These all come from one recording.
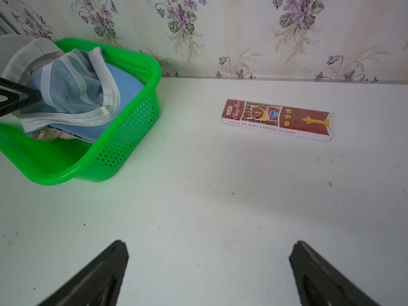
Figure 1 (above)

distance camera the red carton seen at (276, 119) 31.4 cm.
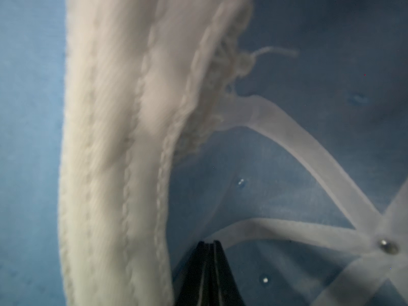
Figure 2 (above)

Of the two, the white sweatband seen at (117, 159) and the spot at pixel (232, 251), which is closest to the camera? The white sweatband seen at (117, 159).
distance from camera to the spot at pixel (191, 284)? 6.7 cm.
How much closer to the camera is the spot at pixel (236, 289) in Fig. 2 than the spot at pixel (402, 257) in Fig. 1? 14.3 cm.
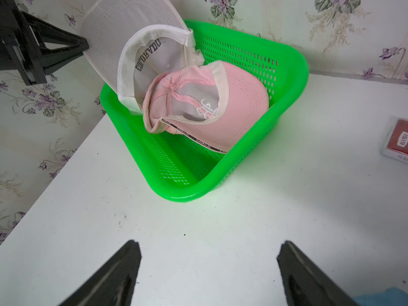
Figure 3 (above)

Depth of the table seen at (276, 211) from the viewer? 24.6 cm.
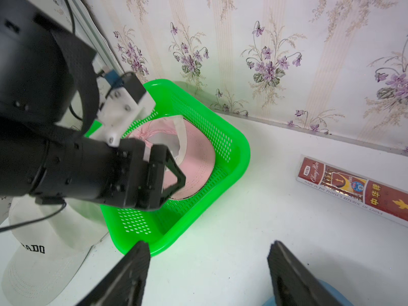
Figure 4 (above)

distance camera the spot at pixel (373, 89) 31.4 cm.
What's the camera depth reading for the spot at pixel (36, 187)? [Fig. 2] 5.2 cm.
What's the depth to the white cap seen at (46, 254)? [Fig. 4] 32.9 cm.
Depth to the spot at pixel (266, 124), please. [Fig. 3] 20.6 cm.
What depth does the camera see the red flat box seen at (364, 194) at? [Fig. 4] 29.8 cm.
